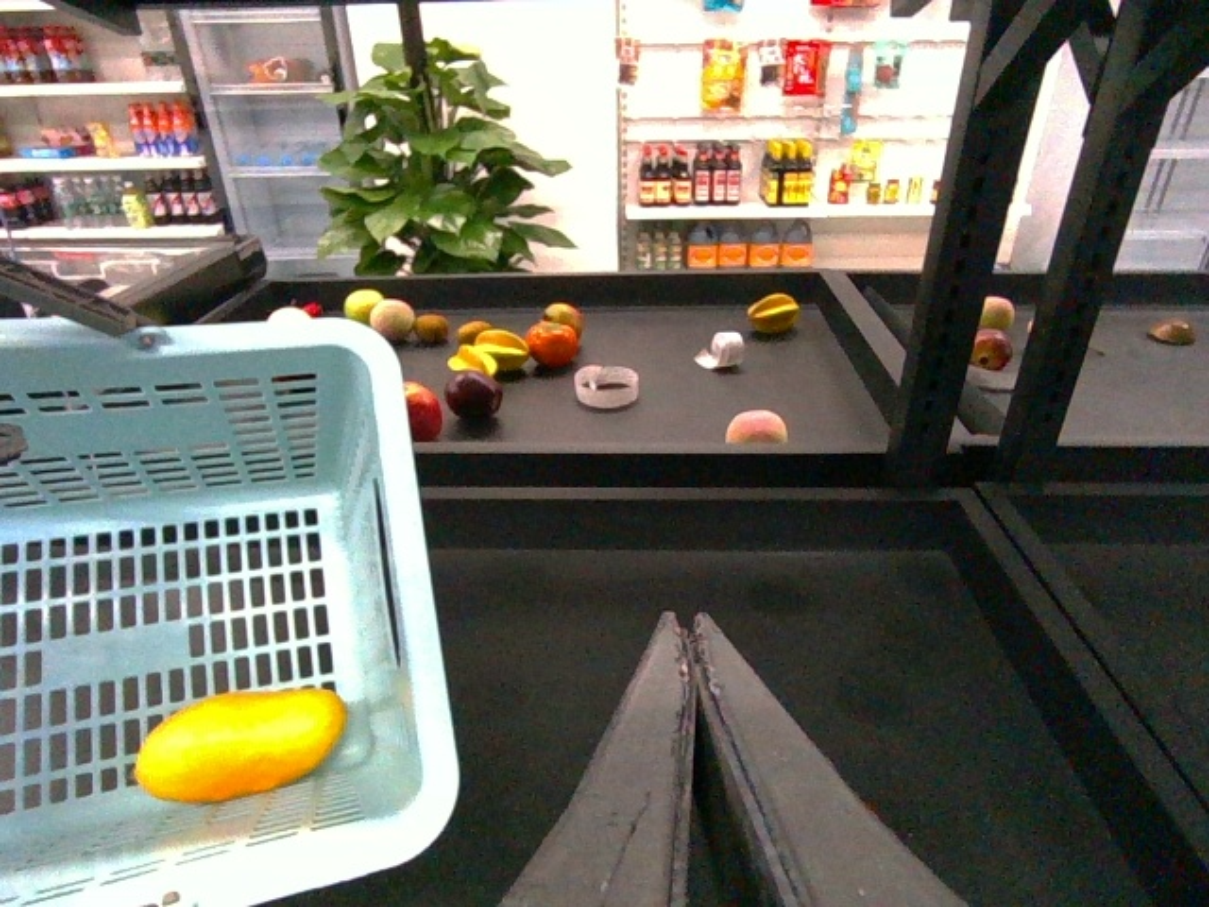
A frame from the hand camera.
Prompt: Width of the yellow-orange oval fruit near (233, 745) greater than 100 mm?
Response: no

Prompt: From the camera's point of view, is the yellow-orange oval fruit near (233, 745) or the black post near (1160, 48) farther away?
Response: the black post

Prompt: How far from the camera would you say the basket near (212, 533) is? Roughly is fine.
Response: about 545 mm

